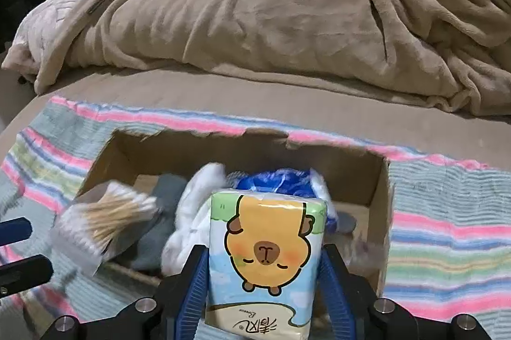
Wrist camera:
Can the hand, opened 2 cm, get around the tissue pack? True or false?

False.

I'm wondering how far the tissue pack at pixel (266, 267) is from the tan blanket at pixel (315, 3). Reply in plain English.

From the tan blanket to the tissue pack it is 37.5 cm.

